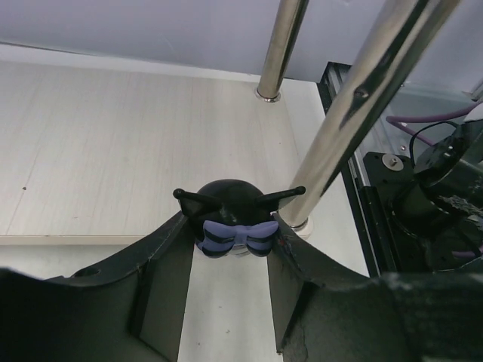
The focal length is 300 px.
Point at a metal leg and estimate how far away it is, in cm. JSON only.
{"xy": [290, 13], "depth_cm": 25.6}
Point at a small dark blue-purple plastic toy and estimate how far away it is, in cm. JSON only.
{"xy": [229, 214], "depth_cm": 11.9}
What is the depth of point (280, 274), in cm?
9.2
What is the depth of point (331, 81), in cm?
50.6
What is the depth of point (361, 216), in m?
0.347
